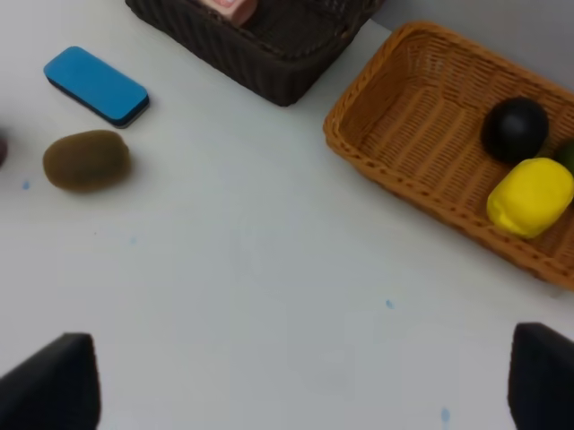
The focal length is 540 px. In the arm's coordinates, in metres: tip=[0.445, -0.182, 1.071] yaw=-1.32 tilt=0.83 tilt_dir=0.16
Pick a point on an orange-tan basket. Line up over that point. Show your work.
Orange-tan basket: at (404, 179)
Going straight down, the gripper lands: below the image
Gap right in the image ≈ 0.130 m
Gap up in the image ≈ 0.211 m
Image right, in the arm's axes = (cos(yaw), sin(yaw)) = (cos(-1.32), sin(-1.32)) = (0.248, -0.969)
Image up, in the arm's axes = (-sin(yaw), cos(yaw)) = (0.969, 0.248)
Move = gap right * image right + gap up * image up = 0.130 * (0.248, -0.969) + 0.211 * (0.969, 0.248) = (0.237, -0.074) m
New position = tip + move = (0.445, -0.182) + (0.237, -0.074) = (0.682, -0.256) m
Length of the move = sqrt(0.237^2 + (-0.074)^2) = 0.248 m
Lined up before moving (within 0.02 m)? 0.248 >= 0.02, so no
